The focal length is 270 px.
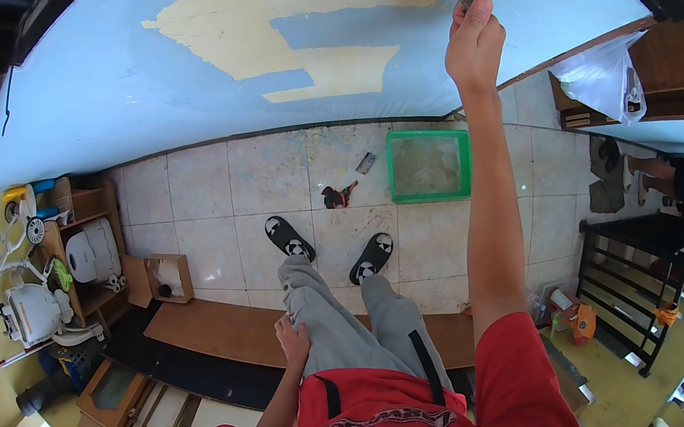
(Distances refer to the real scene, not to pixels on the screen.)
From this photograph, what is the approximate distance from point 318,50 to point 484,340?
1.645ft

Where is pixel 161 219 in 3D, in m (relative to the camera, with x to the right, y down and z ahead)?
(-1.081, 0.031, 1.347)

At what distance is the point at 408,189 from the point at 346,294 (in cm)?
62.7

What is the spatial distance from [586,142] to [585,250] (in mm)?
752

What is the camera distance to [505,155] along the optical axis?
0.255 meters

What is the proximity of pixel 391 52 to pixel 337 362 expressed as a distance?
25.66 inches

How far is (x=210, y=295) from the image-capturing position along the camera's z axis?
4.618 ft

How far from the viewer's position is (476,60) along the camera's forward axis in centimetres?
21.4

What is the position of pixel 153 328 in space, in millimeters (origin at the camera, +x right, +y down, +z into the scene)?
(-1087, 652, 1151)

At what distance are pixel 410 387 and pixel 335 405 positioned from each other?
0.497 ft

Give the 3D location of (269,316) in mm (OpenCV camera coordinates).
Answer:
(-410, 574, 1392)

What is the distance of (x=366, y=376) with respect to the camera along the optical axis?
45.2 cm

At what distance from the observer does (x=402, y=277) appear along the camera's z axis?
1337 mm

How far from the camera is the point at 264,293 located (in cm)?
137.4

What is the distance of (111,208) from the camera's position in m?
1.324

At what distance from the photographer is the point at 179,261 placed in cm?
132.1

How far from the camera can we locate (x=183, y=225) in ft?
4.400
